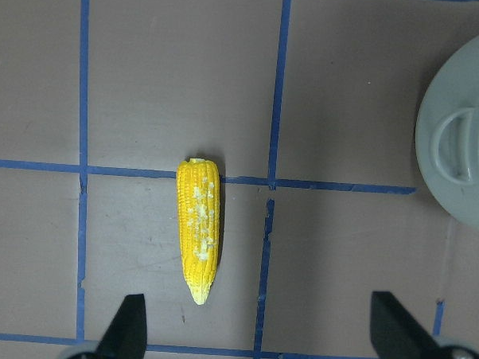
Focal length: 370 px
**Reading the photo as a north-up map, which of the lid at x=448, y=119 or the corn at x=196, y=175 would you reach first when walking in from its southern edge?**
the corn

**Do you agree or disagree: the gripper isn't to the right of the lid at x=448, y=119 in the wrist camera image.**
agree

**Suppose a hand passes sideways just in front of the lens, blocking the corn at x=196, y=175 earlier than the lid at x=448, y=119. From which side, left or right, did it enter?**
left

